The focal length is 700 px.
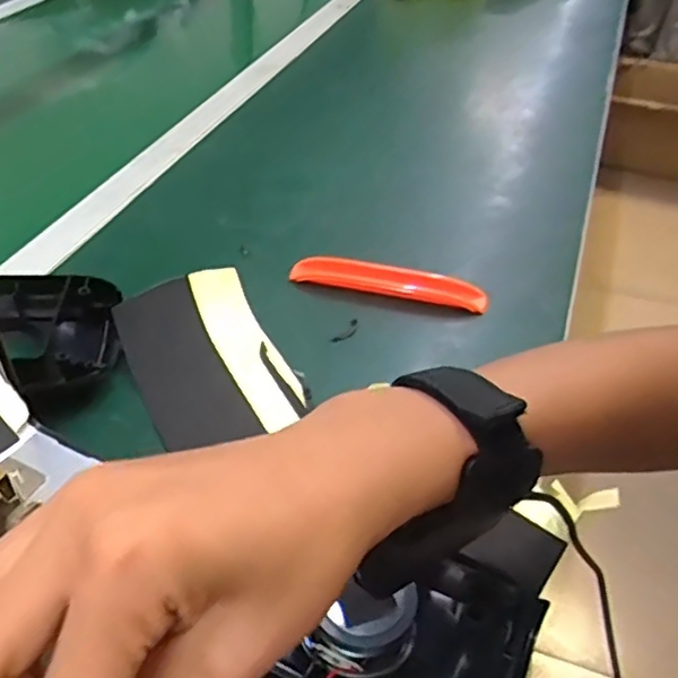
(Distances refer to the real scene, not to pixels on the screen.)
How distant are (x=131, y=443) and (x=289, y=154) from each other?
0.434 meters

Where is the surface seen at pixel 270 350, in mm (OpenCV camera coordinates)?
(-48, 8, 498)

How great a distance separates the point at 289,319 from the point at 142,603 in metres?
0.357

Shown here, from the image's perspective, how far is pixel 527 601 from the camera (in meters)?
0.324

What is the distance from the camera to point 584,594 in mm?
1078

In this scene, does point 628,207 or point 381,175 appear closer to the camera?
point 381,175

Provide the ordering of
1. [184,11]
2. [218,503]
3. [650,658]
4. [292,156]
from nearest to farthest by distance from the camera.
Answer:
[218,503], [292,156], [650,658], [184,11]

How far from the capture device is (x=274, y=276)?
56.1 cm

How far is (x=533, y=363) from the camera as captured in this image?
1.006 feet

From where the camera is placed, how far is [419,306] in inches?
21.39

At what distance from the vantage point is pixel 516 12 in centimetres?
117.5

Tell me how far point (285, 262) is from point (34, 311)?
19.6 cm

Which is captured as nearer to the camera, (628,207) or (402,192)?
(402,192)

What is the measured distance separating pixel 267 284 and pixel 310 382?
11.2 cm

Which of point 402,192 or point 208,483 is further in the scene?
point 402,192

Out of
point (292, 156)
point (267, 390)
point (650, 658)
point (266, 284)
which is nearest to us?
point (267, 390)

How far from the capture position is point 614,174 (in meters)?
2.298

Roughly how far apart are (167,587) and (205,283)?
0.367 m

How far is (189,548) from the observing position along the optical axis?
18.1cm

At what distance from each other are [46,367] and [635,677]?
103.8 cm

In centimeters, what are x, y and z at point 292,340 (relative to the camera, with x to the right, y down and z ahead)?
(-3.4, 0.1, 50.3)

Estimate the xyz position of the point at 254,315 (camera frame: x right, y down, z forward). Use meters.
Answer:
(-0.063, -0.017, 0.524)

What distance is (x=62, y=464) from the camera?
0.328 metres
